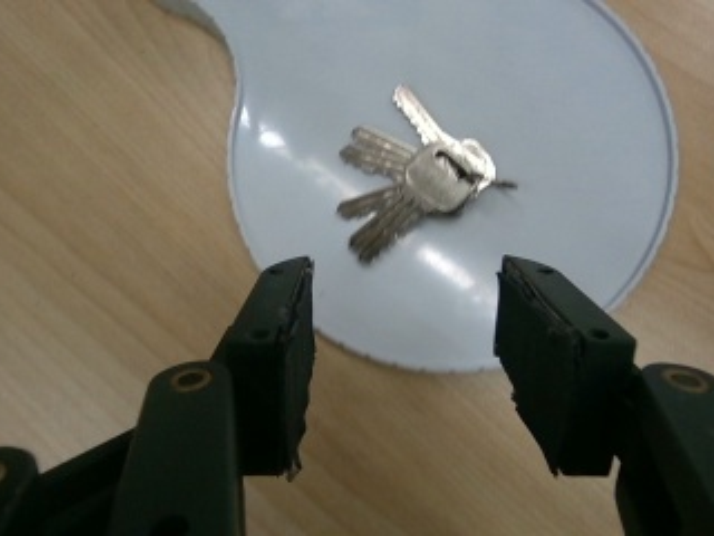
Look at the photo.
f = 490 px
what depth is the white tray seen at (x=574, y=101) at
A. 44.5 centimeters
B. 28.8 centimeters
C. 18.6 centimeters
C
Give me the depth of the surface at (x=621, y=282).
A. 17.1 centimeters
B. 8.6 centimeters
A
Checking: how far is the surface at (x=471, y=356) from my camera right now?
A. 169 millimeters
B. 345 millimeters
A
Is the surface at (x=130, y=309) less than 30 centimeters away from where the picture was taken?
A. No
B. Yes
B
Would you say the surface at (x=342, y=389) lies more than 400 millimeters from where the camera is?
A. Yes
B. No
B
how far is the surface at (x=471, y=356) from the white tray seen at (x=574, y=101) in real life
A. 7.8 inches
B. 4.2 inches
B
